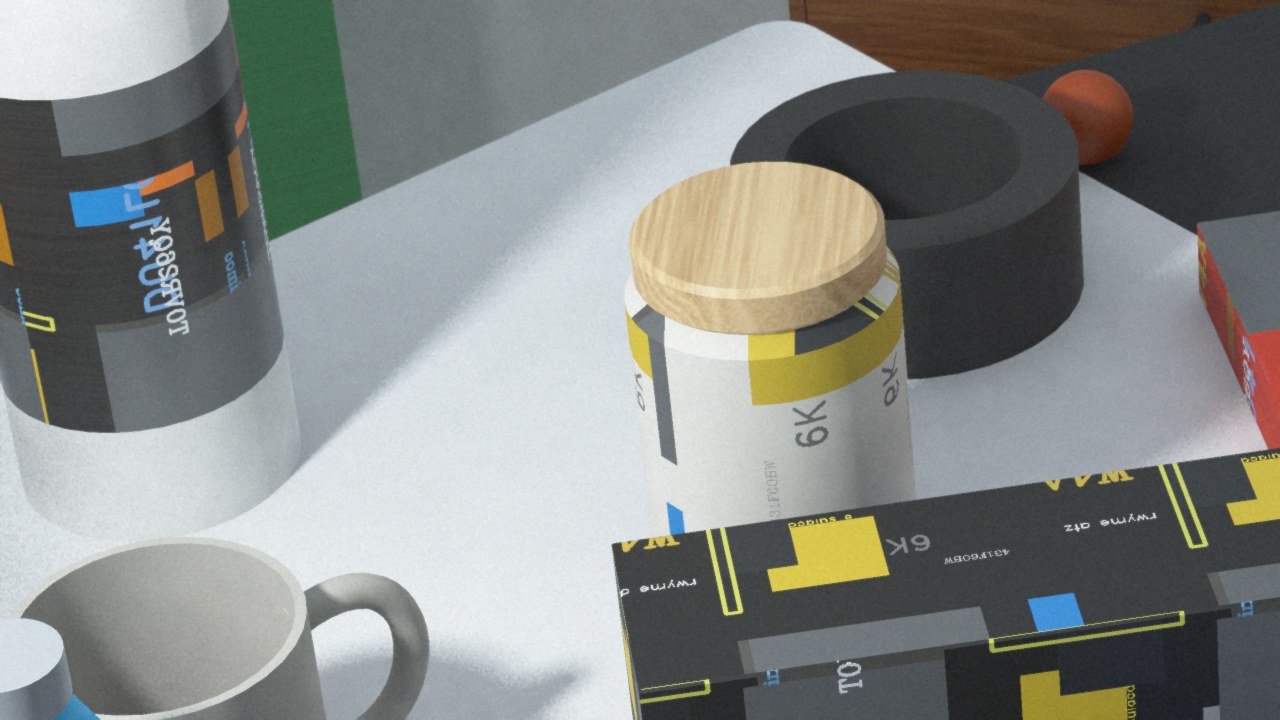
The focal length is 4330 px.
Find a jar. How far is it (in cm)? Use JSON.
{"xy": [767, 349], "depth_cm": 118.9}
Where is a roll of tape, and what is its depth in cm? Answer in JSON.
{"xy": [941, 163], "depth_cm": 141.6}
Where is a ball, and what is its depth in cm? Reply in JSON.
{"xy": [1093, 113], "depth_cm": 143.1}
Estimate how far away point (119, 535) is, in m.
1.320
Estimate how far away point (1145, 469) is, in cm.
117.6
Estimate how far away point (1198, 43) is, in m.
1.514
